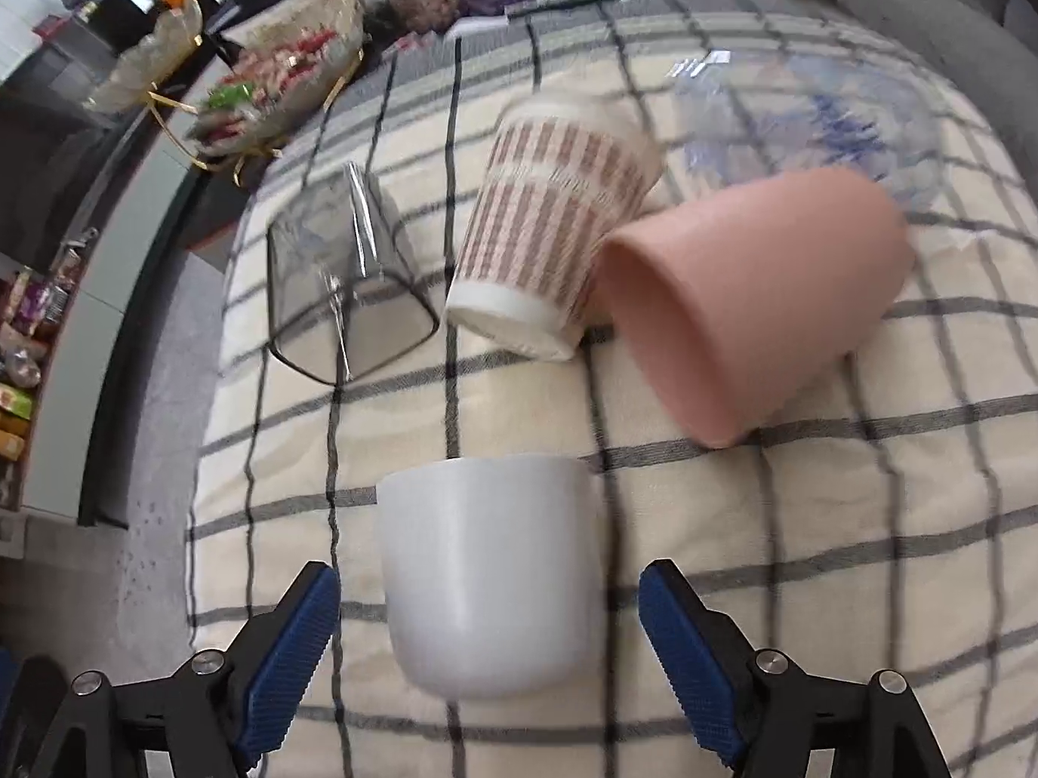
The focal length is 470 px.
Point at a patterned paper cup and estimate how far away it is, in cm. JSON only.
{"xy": [571, 169], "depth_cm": 13.6}
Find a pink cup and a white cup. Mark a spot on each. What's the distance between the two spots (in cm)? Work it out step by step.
Pink cup: at (739, 292), depth ≈ 9.7 cm
White cup: at (491, 571), depth ≈ 11.1 cm
Gap in the image plane ≈ 9.1 cm
Depth gap = 11.1 − 9.7 = 1.4 cm
Total distance = √(gap in the image plane² + depth gap²) = √(9.1² + 1.4²) = 9.2 cm
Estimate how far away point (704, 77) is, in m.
0.127
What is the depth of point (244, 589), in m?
0.214
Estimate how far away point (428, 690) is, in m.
0.113
